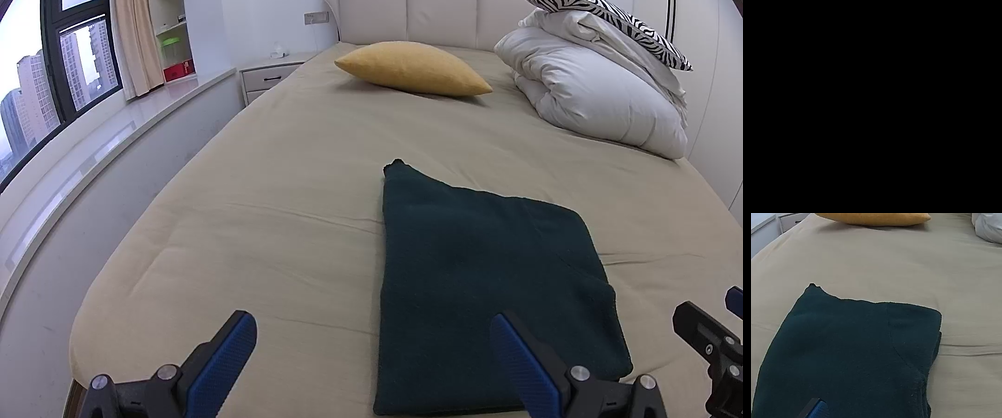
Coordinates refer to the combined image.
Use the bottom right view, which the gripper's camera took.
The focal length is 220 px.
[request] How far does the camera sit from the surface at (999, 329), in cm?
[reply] 29.1 centimetres
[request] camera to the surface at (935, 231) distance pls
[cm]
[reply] 63.9 centimetres
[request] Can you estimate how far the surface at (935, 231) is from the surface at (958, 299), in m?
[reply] 0.369 metres
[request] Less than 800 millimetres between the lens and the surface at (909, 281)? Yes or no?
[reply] Yes
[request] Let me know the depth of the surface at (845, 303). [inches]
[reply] 14.6 inches
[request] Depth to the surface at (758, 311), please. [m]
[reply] 0.410 metres
